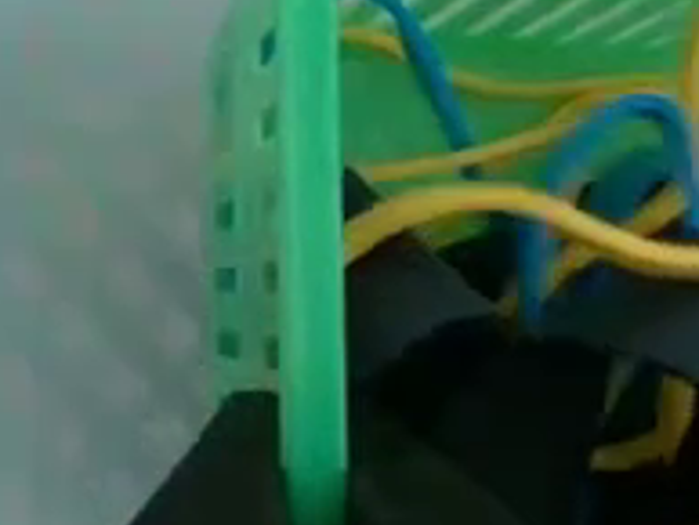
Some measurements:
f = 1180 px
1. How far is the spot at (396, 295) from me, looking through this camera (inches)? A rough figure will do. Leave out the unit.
6
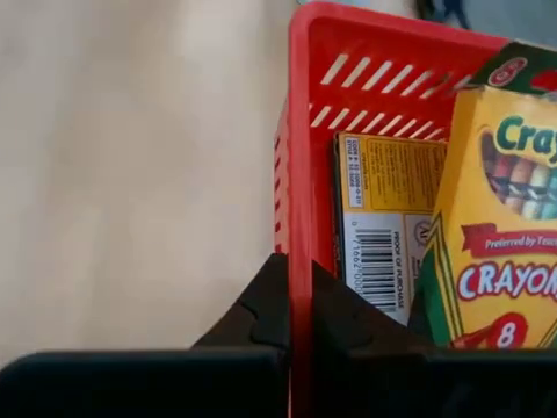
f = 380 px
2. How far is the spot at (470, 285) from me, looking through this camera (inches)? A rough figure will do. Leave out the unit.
5
